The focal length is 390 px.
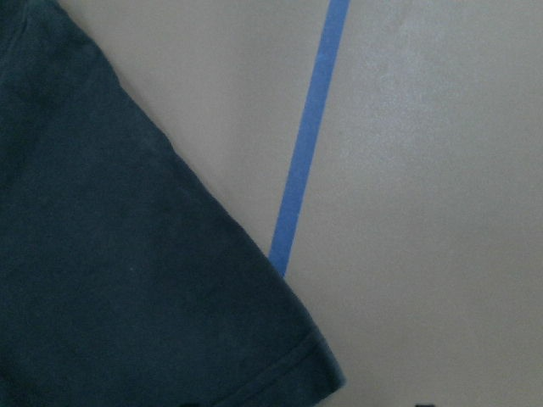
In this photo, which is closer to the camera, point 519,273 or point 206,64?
point 519,273

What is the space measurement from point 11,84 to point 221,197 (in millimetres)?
133

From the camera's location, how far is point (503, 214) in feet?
0.616

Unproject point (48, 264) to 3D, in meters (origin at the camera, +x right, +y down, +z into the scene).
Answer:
(-0.112, 0.032, 0.197)

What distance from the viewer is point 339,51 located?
20.6cm

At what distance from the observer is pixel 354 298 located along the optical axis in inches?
7.36

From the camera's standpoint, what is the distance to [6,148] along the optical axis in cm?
20.8

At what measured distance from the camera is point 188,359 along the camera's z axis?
0.186 meters

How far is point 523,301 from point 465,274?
0.028 metres

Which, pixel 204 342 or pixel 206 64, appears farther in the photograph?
pixel 206 64

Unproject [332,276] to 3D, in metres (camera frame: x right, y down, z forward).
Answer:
(0.029, 0.036, 0.189)

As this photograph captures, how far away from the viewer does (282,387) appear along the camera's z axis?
179mm

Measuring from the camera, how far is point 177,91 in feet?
0.687

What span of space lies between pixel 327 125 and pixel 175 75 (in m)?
0.086

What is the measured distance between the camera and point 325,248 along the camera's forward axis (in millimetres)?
191

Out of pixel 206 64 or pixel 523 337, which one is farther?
pixel 206 64

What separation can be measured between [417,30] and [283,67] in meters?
0.072

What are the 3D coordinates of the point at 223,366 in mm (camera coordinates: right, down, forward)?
(-23, 77, 183)

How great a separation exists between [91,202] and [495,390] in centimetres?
21.4

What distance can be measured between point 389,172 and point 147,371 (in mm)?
151

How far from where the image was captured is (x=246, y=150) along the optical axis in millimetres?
202
